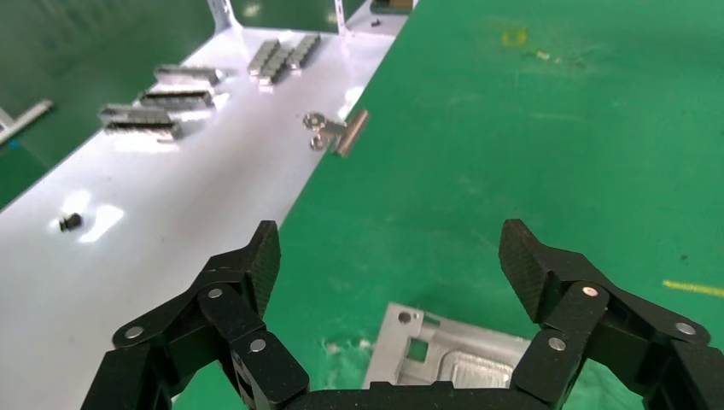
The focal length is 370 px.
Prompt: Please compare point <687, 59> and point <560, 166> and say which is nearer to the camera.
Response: Point <560, 166>

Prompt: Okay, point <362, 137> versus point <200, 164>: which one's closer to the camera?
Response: Point <362, 137>

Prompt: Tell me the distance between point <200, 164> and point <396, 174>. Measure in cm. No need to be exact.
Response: 29 cm

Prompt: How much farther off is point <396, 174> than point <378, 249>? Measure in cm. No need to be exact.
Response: 5 cm

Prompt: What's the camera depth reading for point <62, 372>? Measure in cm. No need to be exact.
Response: 34 cm

